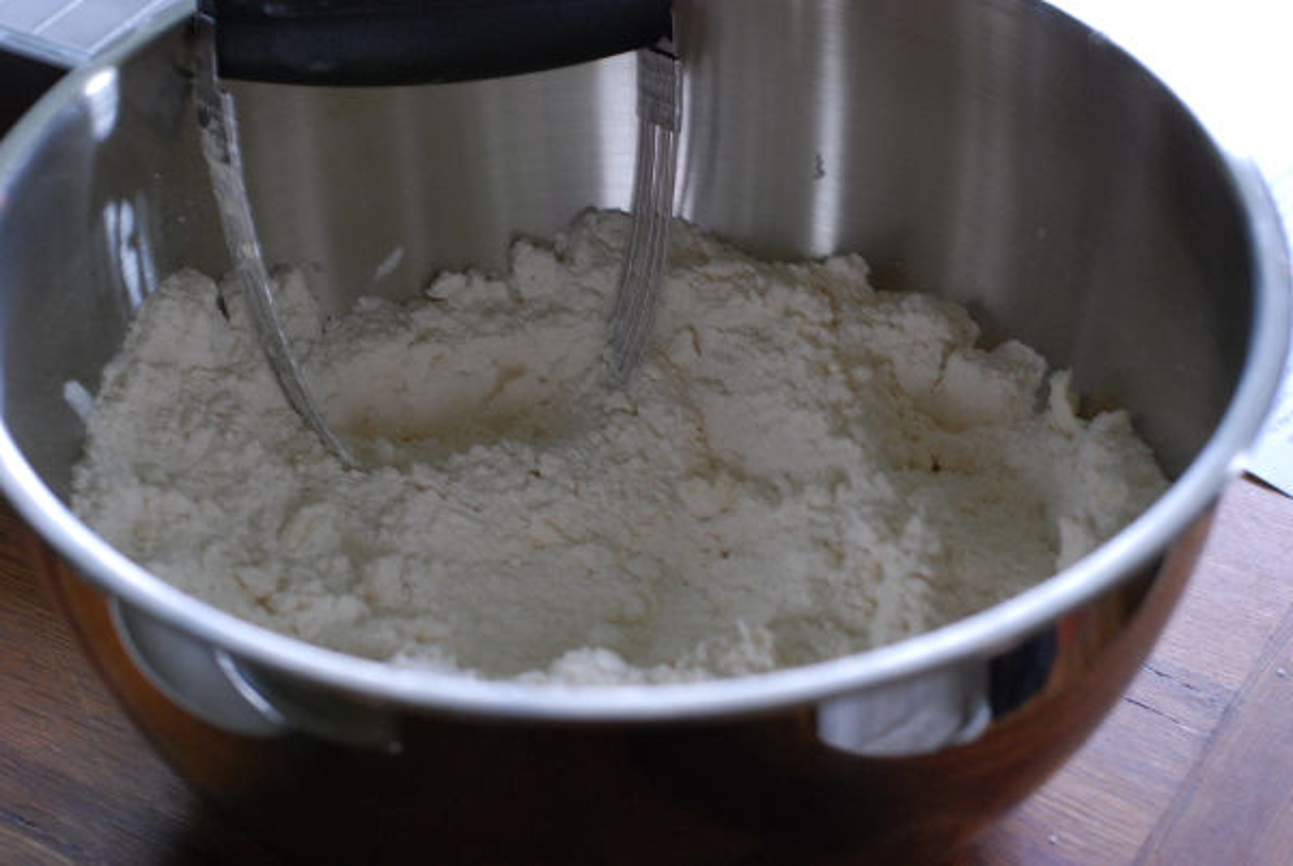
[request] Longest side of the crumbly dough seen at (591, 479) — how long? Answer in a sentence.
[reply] It's about 20.0 centimeters long.
